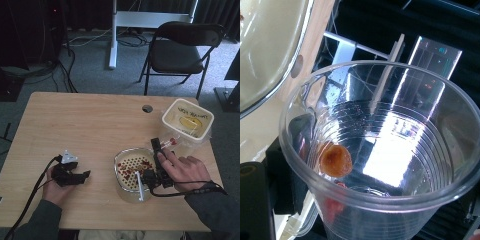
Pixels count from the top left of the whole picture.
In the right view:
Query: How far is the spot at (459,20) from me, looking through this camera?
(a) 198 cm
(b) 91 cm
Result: (a) 198 cm
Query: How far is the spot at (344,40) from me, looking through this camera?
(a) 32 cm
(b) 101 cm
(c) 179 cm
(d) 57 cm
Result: (c) 179 cm
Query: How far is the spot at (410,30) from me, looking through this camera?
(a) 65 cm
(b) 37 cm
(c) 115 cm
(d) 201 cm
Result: (d) 201 cm
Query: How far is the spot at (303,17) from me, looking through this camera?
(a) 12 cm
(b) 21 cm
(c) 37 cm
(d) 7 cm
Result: (a) 12 cm
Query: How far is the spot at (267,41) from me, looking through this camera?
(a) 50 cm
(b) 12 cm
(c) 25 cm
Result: (b) 12 cm
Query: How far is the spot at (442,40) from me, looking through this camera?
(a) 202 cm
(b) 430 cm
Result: (a) 202 cm
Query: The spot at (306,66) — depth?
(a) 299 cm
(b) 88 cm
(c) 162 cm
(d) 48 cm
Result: (d) 48 cm
